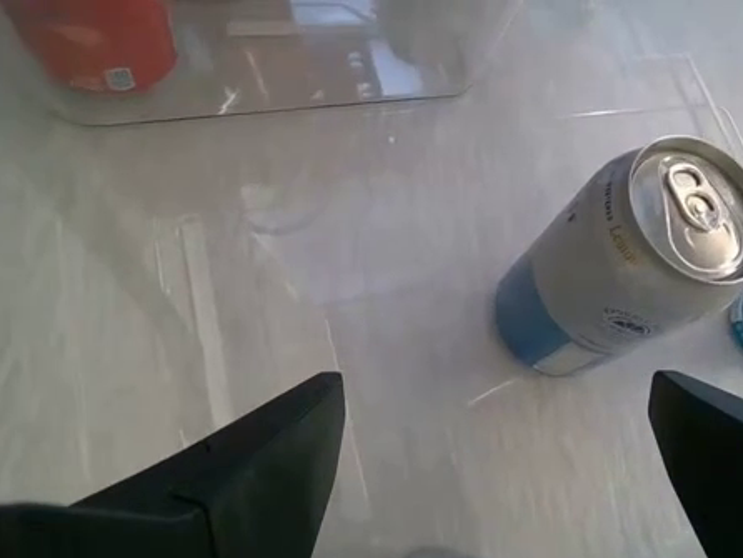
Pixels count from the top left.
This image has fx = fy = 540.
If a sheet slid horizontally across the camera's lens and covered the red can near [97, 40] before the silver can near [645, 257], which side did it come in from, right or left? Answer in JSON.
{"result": "left"}
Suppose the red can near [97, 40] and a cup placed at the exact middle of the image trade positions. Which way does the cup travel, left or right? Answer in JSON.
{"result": "left"}
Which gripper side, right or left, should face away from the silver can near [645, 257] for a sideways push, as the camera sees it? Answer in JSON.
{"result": "left"}
